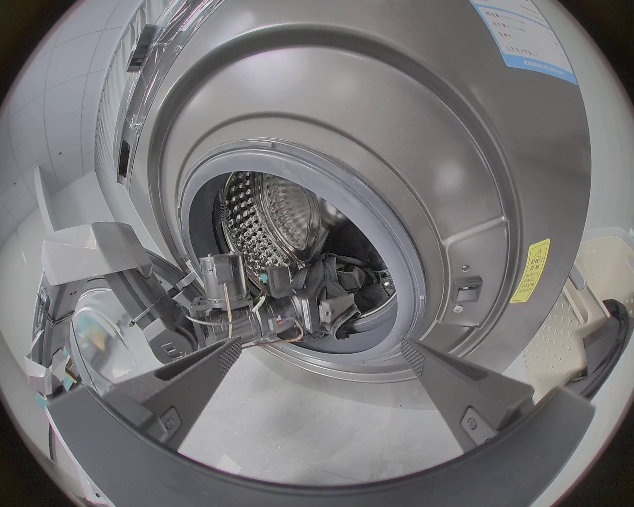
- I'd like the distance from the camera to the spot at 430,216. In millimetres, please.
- 88mm
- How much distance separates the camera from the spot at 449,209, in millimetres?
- 80mm
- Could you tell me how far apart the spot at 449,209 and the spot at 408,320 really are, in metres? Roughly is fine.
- 0.10m
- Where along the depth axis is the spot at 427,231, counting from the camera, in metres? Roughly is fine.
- 0.09m
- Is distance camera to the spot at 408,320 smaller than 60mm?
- no
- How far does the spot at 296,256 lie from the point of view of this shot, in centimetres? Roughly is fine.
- 55cm
